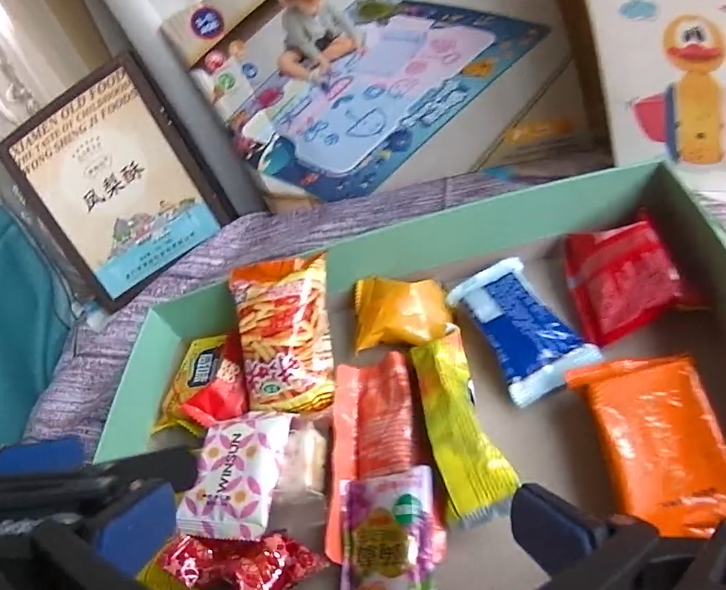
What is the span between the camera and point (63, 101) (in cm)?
42.5

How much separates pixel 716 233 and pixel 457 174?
0.26 meters

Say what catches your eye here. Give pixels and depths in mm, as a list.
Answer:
- blue wrapper [523, 333]: 277 mm
- red bag [625, 284]: 264 mm
- pink-and-purple pouch [389, 544]: 217 mm
- large orange packet [663, 439]: 197 mm
- long yellow stick pack [463, 425]: 237 mm
- red foil sweet [245, 565]: 225 mm

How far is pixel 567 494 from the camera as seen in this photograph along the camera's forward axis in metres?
0.22

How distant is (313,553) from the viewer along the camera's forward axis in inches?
9.23

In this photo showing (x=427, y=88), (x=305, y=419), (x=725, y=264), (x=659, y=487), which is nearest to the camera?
(x=659, y=487)

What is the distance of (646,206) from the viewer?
294 mm

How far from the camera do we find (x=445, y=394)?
0.838ft

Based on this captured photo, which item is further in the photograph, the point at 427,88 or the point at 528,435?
the point at 427,88

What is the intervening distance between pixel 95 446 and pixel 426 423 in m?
0.28

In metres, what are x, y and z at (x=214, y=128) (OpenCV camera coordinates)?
(-0.139, -0.162, 0.469)

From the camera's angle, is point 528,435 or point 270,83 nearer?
point 528,435

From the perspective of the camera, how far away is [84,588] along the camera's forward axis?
0.06 meters

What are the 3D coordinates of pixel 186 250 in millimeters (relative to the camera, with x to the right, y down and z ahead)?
(-183, -49, 523)

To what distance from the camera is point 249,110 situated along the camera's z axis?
0.44 m

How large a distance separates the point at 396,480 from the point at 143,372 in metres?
0.21

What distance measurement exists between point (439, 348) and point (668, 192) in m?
0.17

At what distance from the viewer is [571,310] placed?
11.49 inches
